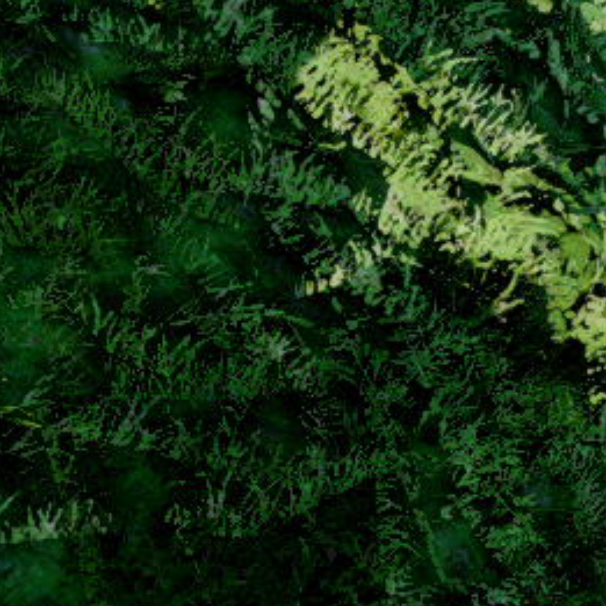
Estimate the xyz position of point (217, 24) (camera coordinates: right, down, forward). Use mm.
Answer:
(-571, -1857, 5889)

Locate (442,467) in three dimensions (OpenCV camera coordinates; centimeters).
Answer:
(85, 101, 437)

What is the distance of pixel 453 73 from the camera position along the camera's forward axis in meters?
7.07

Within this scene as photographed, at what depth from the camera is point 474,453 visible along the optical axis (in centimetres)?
437

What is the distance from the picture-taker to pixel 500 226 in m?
5.75

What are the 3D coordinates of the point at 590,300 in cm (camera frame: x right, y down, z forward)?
(236, 2, 606)

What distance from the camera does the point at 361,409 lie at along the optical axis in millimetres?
4383

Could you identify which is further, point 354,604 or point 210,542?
point 354,604

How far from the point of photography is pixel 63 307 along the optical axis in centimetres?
398

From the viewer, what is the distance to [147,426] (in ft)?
12.3

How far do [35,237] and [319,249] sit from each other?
1.73 meters

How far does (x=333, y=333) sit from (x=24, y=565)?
2.27 m

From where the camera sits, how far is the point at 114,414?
372 cm

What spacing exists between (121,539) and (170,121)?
271 cm

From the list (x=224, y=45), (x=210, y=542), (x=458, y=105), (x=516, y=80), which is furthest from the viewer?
(x=516, y=80)

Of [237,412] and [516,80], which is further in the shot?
[516,80]

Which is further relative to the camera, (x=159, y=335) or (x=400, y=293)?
(x=400, y=293)

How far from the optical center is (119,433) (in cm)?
359

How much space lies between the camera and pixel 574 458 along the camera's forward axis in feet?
15.7

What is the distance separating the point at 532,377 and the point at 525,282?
2.84 ft

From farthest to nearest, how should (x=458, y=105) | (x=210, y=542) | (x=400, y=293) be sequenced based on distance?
(x=458, y=105) → (x=400, y=293) → (x=210, y=542)

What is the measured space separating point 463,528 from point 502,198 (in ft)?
10.2

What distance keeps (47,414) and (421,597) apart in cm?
209
